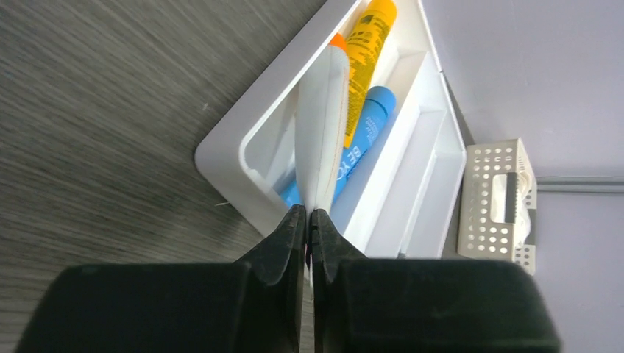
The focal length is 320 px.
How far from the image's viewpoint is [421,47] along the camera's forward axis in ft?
1.083

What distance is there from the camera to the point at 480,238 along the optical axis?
1.676 ft

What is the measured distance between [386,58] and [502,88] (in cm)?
29.1

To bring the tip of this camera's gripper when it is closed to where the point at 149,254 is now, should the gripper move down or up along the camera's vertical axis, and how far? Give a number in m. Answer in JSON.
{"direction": "down", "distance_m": 0.019}

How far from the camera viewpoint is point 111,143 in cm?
14.1

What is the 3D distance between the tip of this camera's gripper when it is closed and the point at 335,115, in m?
0.054

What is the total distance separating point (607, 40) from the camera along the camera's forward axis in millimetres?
391

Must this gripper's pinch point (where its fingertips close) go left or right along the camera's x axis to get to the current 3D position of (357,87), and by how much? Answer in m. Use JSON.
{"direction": "right", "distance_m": 0.037}

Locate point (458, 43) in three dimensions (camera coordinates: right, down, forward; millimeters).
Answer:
(209, -193, 450)

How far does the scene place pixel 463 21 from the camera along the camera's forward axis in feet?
1.379

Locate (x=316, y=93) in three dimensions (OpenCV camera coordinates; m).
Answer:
(0.002, -0.048, 0.177)

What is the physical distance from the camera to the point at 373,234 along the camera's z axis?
0.310 meters

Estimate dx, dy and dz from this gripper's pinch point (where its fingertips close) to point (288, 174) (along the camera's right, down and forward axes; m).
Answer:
(-0.014, -0.021, 0.073)

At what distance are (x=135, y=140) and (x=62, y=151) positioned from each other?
0.094 feet

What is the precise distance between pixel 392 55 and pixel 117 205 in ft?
0.977

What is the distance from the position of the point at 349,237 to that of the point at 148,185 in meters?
0.177

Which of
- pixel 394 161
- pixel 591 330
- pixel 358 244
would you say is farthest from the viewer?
pixel 591 330

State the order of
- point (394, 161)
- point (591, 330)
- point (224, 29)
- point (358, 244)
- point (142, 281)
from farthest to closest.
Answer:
point (591, 330) > point (394, 161) > point (358, 244) > point (224, 29) > point (142, 281)

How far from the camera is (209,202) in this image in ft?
0.586

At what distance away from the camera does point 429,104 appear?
0.384 m

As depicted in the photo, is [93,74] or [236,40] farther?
[236,40]

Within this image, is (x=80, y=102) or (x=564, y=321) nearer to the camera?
(x=80, y=102)

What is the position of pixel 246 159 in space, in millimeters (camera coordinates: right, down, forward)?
(-40, -12, 197)

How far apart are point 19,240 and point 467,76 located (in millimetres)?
552

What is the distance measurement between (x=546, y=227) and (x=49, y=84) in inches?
33.33

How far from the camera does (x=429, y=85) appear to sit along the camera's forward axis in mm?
364

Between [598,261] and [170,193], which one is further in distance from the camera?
[598,261]
